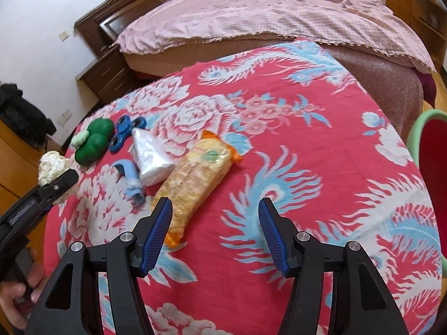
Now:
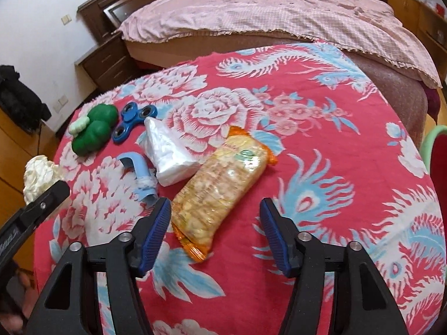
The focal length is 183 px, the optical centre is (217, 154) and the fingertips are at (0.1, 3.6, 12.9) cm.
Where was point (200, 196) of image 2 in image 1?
[173, 192]
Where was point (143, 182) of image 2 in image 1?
[131, 184]
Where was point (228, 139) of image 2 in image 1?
[198, 142]
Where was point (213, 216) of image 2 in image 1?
[183, 208]
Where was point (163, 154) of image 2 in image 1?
[145, 159]
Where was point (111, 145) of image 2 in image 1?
[108, 155]
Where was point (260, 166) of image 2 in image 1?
[223, 164]
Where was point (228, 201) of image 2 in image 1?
[194, 195]
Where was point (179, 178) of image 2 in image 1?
[159, 178]
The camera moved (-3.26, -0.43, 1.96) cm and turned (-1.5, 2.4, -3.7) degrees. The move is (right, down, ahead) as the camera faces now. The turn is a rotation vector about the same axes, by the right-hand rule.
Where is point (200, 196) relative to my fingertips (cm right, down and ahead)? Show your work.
Match in image 1: (173, 192)
Lens distortion: small
Corrected for the turn = (173, 192) rotated by (1.5, -2.4, 3.7) degrees = (163, 184)
Parallax in x = 163 - 200 = -37 px
Pixels from centre = 163 - 217 = -54 px
Depth = (focal length · move right - pixels from centre · move ahead) / parallax = (183 · (-3.26) - (-54) · 1.96) / (-37) = (-596.58 - (-105.84)) / (-37) = -490.74 / (-37) = 13.3 cm
Right of the camera ≈ -1.3 cm
Down from the camera ≈ 3.2 cm
Offset = (right, down, depth) - fingertips = (-1.3, 3.2, 13.3) - (0.1, 3.6, 12.9) = (-1.4, -0.4, 0.4) cm
Would closing now pinch that exact spot? yes
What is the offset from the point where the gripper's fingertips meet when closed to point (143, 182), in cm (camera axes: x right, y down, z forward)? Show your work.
Match in image 1: (131, 184)
Lens distortion: too large to triangulate
Depth ≈ 14.8 cm
Right of the camera ≈ -6.3 cm
Down from the camera ≈ 2.5 cm
Offset = (right, down, depth) - fingertips = (-6.3, 2.5, 14.8) - (0.1, 3.6, 12.9) = (-6.4, -1.1, 1.9) cm
Would closing now pinch that exact spot? no
